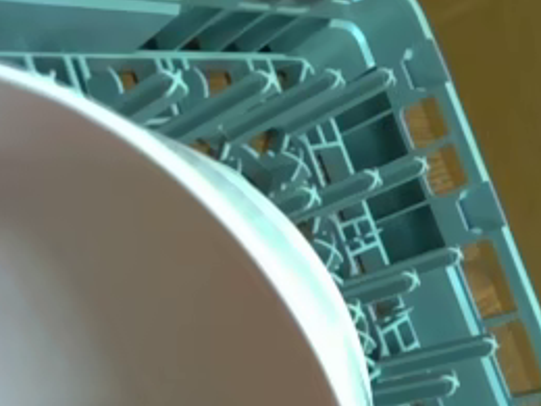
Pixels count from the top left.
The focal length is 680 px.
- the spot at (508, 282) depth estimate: 39.1 centimeters.
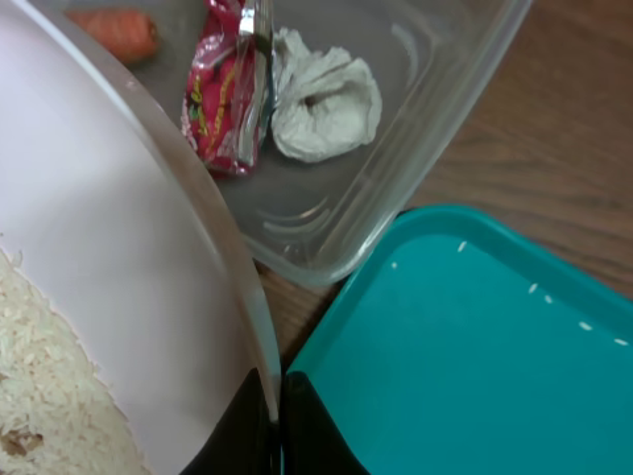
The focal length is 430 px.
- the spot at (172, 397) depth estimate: 10.3 centimeters.
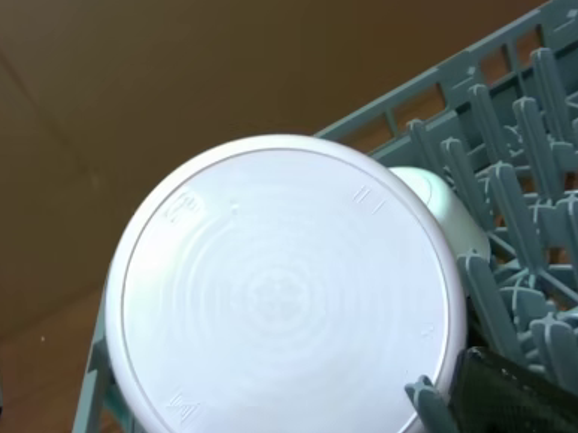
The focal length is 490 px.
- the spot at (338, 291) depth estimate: 23.2 centimeters.
